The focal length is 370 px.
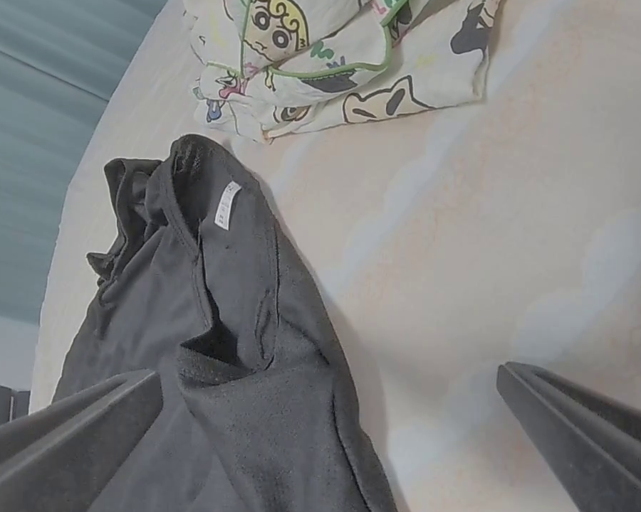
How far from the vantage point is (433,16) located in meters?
0.144

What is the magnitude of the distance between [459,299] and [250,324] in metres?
0.100

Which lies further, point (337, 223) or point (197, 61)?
point (197, 61)

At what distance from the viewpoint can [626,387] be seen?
0.254 feet

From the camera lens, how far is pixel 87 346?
39.2cm

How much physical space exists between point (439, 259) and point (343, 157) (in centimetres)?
7.6

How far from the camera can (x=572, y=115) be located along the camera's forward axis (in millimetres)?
99

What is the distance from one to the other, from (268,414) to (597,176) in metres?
0.137

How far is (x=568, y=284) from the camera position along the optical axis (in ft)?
0.307

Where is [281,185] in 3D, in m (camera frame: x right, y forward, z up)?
(-0.022, 0.206, 0.039)

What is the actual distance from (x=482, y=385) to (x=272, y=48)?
16.7 centimetres

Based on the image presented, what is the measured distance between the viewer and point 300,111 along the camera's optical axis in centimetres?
18.8

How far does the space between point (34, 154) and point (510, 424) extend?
79.37 inches

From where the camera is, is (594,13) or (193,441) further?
(193,441)

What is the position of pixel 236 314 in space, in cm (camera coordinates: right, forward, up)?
(-4.3, 18.9, -3.1)

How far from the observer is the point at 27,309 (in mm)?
2021

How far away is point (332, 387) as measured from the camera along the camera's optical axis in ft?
0.432

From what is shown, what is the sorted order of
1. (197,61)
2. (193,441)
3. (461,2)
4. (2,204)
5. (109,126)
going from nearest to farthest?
(461,2) → (193,441) → (197,61) → (109,126) → (2,204)

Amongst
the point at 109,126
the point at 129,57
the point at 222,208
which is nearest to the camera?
the point at 222,208

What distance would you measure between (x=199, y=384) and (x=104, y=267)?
257 mm

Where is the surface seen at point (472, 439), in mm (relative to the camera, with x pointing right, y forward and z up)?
(45, 104, -57)

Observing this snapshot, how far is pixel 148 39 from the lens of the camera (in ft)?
2.936
